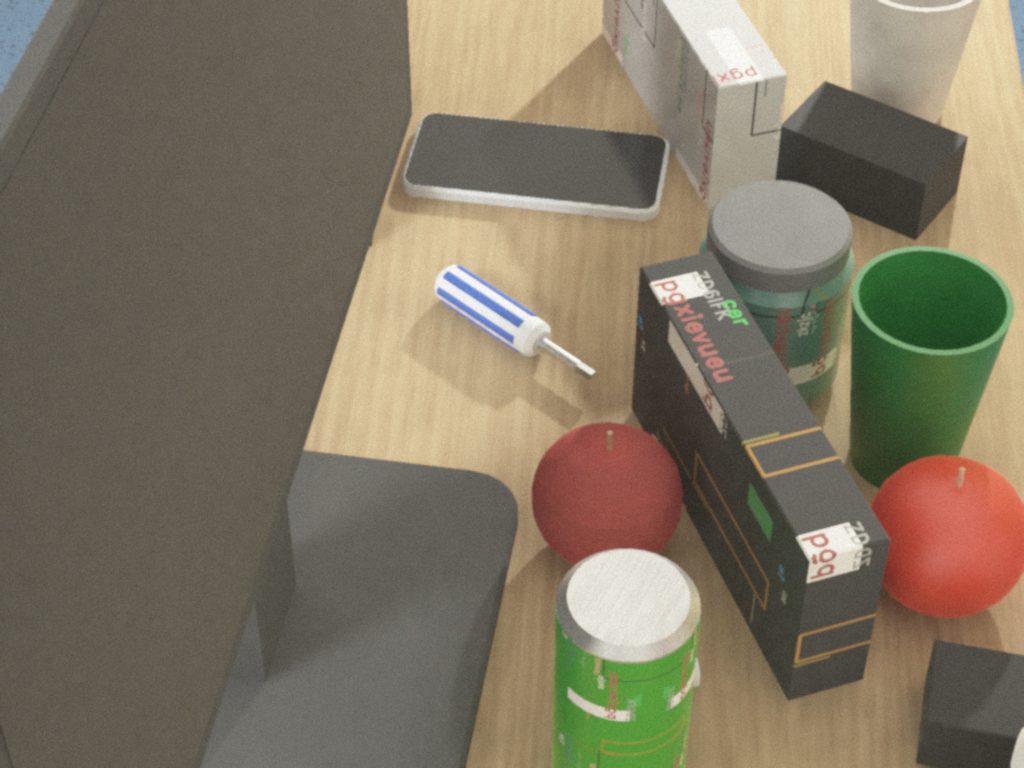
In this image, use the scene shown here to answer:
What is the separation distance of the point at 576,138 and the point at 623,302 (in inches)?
5.03

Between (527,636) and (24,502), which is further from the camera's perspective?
(527,636)

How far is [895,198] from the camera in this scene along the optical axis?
108.7cm

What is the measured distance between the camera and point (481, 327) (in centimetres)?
104.3

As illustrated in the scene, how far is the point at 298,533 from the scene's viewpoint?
93.7 centimetres

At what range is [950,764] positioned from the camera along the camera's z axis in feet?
2.801

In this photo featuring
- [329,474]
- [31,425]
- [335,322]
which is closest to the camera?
[31,425]

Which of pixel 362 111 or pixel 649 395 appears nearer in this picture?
pixel 362 111

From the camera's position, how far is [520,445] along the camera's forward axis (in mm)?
989

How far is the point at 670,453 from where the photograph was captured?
962 mm

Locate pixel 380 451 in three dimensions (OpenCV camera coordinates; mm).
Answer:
(-63, 32, 987)

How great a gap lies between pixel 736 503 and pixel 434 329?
22.5 centimetres

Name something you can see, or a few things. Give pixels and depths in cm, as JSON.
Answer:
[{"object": "phone", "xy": [537, 166], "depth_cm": 112.7}, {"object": "box", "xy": [703, 86], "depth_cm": 107.7}]

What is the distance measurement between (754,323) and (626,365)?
0.127 meters

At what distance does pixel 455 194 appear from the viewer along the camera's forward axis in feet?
3.654

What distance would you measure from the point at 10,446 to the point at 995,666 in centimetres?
48.7

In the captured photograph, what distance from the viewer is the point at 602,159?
1.132 metres

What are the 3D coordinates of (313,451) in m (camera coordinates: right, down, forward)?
(-0.094, 0.032, 0.973)
